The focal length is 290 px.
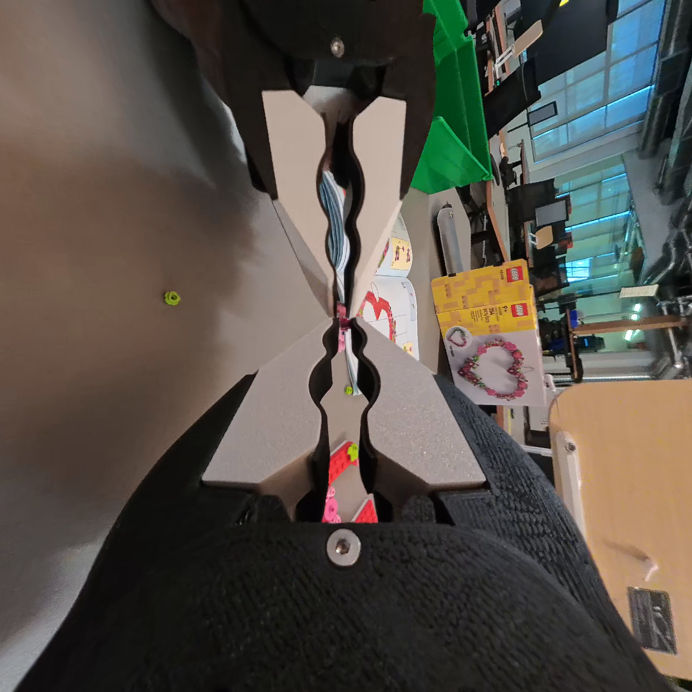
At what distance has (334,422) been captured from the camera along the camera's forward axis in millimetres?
265

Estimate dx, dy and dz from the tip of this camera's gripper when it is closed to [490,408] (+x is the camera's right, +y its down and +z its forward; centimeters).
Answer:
(83.2, 37.6, 151.9)

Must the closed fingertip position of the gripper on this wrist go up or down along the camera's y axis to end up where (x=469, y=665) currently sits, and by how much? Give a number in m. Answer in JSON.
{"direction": "down", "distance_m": 0.056}

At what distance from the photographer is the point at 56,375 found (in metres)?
0.124

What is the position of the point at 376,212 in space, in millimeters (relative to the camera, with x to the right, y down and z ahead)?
(15, -64, 140)

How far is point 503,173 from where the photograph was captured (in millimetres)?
2556

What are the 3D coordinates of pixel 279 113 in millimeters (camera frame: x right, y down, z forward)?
(-28, -98, 123)

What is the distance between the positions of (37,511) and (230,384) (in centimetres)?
9.6

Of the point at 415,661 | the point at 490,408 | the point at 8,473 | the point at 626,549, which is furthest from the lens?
the point at 490,408

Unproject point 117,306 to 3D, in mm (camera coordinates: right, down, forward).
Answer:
(-113, -20, 144)

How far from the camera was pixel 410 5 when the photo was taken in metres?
0.118

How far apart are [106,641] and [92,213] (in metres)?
0.168

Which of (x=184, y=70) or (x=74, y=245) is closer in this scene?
(x=74, y=245)

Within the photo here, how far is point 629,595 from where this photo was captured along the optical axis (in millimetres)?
355

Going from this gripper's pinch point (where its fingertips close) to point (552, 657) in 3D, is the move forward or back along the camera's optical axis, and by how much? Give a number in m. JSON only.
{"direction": "back", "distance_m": 0.114}

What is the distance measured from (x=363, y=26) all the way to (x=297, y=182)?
0.064 metres

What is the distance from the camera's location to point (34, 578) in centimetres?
11.3

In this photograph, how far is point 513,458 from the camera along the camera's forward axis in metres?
0.069

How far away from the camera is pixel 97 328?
0.136 metres

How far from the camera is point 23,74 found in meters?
0.124

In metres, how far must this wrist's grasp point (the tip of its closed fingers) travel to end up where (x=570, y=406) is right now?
0.384

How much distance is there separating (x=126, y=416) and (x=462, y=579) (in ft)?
0.519

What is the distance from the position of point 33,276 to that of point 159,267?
50 millimetres

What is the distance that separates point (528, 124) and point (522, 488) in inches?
205.47

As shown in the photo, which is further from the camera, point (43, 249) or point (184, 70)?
point (184, 70)

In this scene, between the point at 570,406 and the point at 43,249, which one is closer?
the point at 43,249

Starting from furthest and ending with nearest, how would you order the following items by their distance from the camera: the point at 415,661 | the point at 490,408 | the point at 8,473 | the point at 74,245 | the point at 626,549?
the point at 490,408
the point at 626,549
the point at 74,245
the point at 8,473
the point at 415,661
